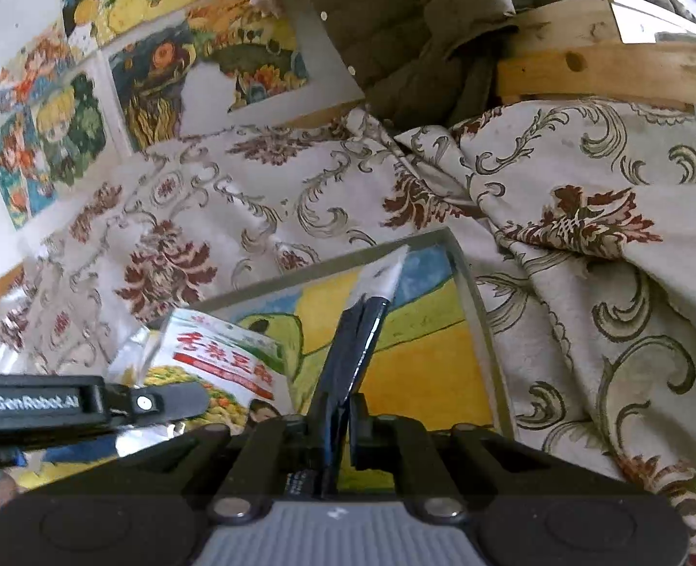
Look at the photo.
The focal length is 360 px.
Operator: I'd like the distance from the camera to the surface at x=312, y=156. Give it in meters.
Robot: 0.518 m
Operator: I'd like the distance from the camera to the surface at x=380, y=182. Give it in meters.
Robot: 0.479 m
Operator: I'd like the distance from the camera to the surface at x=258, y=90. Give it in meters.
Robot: 0.865 m
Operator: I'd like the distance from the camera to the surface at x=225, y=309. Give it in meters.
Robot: 0.361 m
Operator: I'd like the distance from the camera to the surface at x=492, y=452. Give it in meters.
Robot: 0.073 m
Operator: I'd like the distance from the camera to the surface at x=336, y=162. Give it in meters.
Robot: 0.514 m
